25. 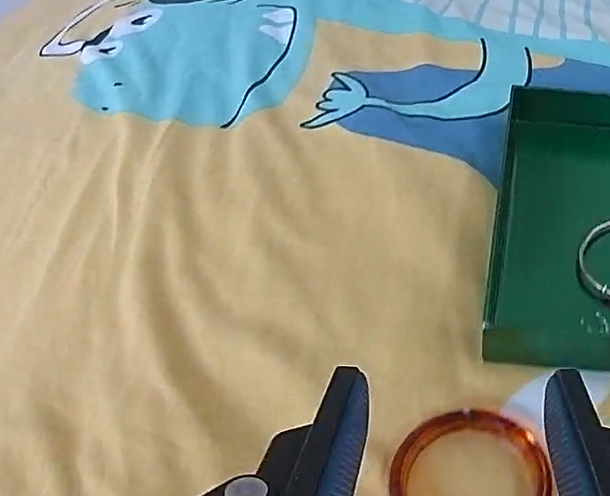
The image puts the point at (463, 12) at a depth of 0.551 metres.
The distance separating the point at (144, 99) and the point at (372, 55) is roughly 0.227 metres.
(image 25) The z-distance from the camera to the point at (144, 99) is 0.538 metres.
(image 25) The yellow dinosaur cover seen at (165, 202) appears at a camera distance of 0.420 metres.
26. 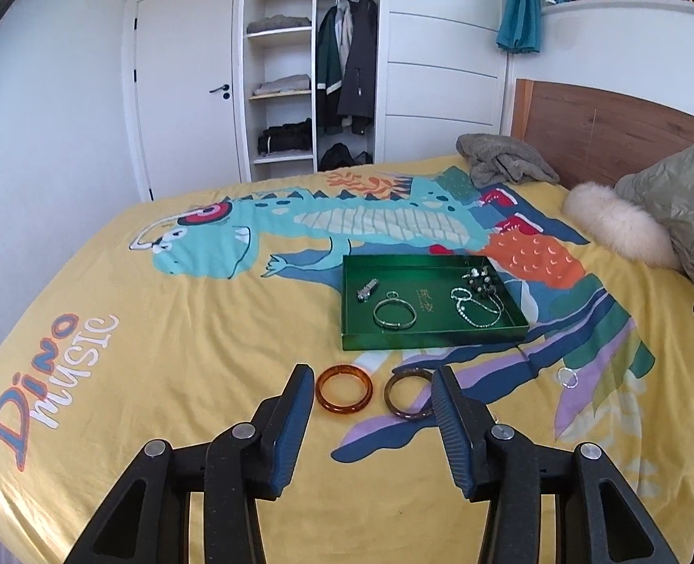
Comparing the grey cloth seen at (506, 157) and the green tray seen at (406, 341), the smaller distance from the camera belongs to the green tray.
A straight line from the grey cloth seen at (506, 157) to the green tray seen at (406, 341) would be 0.749 metres long.
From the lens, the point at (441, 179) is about 1.086 metres away.
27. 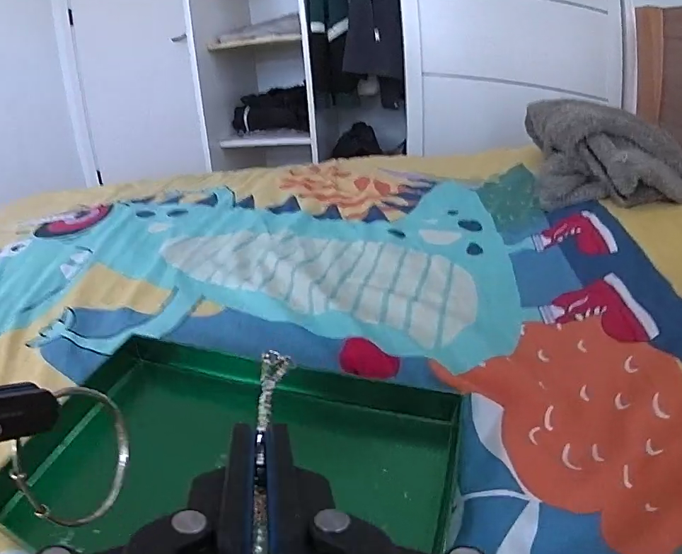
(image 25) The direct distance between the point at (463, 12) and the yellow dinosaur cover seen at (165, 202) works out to 0.366 metres.
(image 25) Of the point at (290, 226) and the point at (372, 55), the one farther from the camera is the point at (372, 55).
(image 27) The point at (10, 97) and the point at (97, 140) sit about 0.599 metres from each other.
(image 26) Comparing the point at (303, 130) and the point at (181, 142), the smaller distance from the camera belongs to the point at (303, 130).
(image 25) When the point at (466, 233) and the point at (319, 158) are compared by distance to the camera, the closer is the point at (466, 233).
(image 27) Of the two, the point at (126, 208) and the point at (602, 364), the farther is the point at (126, 208).
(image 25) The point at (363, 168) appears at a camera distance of 0.403 metres.
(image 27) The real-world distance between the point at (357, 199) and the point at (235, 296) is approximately 0.359 metres.
